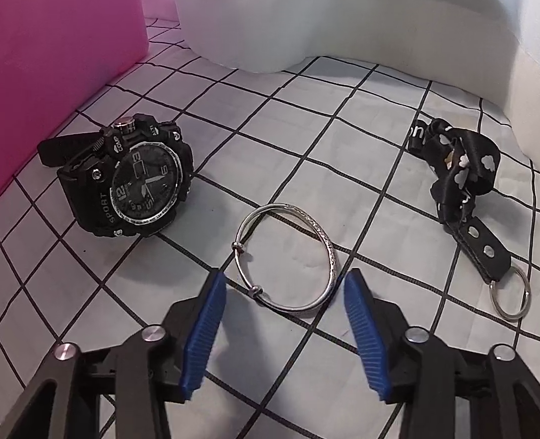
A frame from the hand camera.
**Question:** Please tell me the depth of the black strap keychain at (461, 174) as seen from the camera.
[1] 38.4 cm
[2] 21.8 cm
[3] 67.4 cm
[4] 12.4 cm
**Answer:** 4

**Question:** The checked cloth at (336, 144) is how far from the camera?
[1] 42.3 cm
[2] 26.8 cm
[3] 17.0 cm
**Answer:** 3

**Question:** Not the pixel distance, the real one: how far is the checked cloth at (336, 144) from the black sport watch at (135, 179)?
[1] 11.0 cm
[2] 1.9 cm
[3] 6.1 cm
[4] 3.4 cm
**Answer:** 1

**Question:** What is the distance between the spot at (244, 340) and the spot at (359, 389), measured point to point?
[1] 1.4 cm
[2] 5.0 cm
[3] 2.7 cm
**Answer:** 2

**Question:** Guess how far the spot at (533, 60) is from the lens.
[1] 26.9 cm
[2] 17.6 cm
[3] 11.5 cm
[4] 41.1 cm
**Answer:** 3

